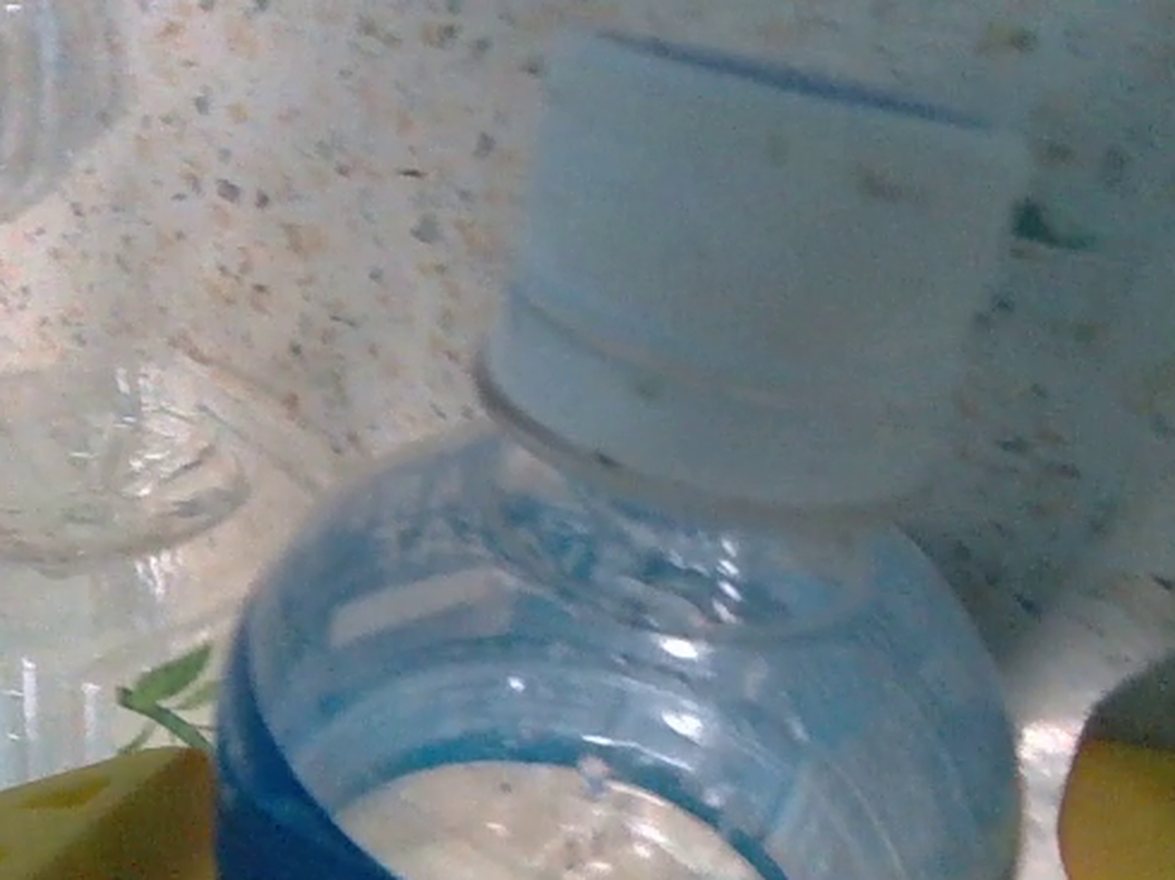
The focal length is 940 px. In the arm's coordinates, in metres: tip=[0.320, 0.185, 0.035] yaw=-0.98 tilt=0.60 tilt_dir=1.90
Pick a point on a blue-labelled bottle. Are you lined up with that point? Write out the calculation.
Blue-labelled bottle: pixel (612, 722)
Where the gripper would land if lowered straight down: (682, 755)
Offset right in the image ≈ -0.008 m
Offset up in the image ≈ 0.003 m
Image right, in the arm's axes = (cos(yaw), sin(yaw)) = (cos(-0.98), sin(-0.98)) = (0.557, -0.830)
Image up, in the arm's axes = (-sin(yaw), cos(yaw)) = (0.830, 0.557)
Move = offset right * image right + offset up * image up = -0.008 * (0.557, -0.830) + 0.003 * (0.830, 0.557) = (-0.002, 0.008) m
New position = tip + move = (0.320, 0.185) + (-0.002, 0.008) = (0.318, 0.193) m
Distance to move = sqrt((-0.002)^2 + 0.008^2) = 0.008 m
Lined up (within 0.02 m)? 0.008 < 0.02, so yes
